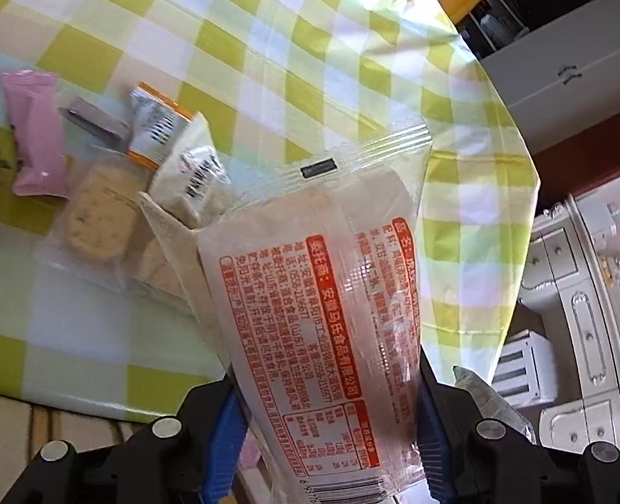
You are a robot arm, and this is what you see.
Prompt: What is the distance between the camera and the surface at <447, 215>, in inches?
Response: 19.8 in

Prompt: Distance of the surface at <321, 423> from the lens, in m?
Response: 0.092 m

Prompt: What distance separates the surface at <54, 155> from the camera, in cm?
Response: 17.6 cm

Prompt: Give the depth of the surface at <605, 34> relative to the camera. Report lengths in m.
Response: 1.485 m

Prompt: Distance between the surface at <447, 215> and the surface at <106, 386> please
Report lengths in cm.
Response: 45.4 cm

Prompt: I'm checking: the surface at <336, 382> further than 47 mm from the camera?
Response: Yep

